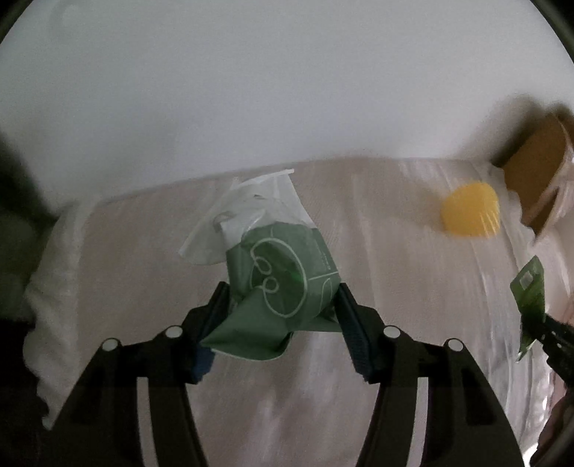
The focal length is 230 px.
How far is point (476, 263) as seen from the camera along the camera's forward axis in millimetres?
191

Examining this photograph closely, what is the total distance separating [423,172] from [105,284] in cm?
36.5

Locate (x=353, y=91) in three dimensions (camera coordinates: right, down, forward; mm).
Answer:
(62, -131, 176)

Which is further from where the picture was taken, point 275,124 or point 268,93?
point 275,124

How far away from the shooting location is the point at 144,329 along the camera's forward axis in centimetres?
14.4

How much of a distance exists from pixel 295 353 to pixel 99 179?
0.268 metres

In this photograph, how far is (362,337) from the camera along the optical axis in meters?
0.072

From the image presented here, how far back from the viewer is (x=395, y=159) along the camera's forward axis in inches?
9.53

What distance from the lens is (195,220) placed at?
18.8 centimetres

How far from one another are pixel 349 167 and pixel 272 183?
0.132 metres

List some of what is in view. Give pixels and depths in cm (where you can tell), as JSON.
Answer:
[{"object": "brown cardboard box", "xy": [536, 167]}, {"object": "crumpled pale-green wrapper", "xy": [282, 286], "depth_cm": 8.1}]

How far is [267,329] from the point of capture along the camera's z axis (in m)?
0.075

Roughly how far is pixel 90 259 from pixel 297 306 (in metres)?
0.213

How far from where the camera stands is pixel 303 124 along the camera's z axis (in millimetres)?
203

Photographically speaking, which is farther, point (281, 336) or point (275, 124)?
point (275, 124)

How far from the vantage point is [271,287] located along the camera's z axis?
8.0cm

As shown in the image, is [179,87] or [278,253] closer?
[278,253]

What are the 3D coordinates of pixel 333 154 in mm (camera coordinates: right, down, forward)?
(52, -89, 243)
